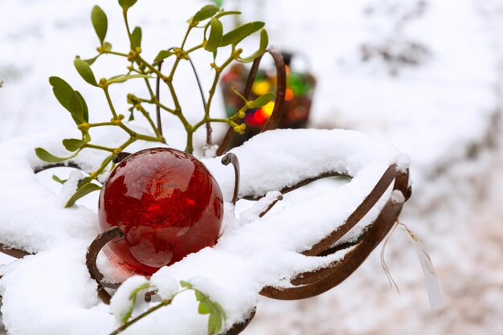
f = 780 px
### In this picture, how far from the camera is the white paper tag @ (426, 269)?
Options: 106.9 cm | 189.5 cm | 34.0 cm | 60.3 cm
60.3 cm

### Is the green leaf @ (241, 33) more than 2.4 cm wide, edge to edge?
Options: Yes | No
No

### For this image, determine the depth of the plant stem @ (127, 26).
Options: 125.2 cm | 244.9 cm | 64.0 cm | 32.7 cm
64.0 cm

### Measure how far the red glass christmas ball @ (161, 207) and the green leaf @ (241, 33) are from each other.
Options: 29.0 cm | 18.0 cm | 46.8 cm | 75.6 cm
18.0 cm

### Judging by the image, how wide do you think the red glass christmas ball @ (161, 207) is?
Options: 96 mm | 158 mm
96 mm

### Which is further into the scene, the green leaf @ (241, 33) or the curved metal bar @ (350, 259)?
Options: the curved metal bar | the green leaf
the green leaf

